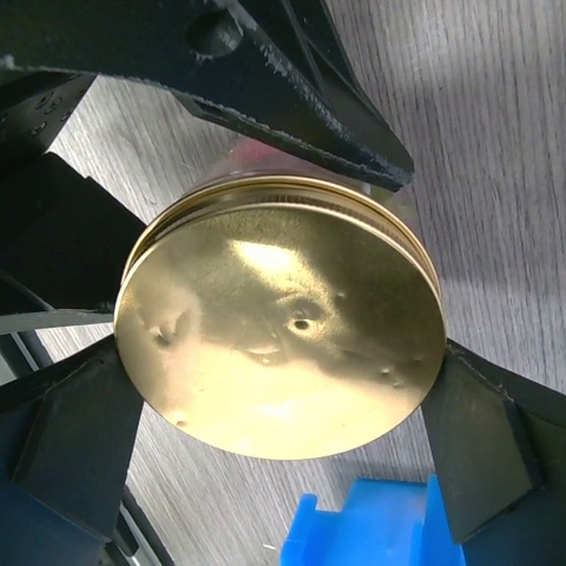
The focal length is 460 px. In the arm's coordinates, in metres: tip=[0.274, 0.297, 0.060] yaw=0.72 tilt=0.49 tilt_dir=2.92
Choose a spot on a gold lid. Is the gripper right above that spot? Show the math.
Gold lid: pixel (281, 323)
Where the gripper would land: (283, 338)
Offset right in the picture: about 0.010 m
Offset up in the picture: about 0.026 m
Picture right, in the arm's axes = (cos(yaw), sin(yaw)) = (cos(0.72), sin(0.72)) = (0.752, 0.659)
Picture up, in the arm's axes = (-sin(yaw), cos(yaw)) = (-0.659, 0.752)
Move = offset right * picture right + offset up * picture up = 0.010 * (0.752, 0.659) + 0.026 * (-0.659, 0.752) = (-0.010, 0.026) m
Goal = tip + move = (0.274, 0.297) + (-0.010, 0.026) = (0.264, 0.323) m
Length of the move = sqrt((-0.010)^2 + 0.026^2) = 0.028 m
Lined up (within 0.02 m)? 0.028 >= 0.02, so no
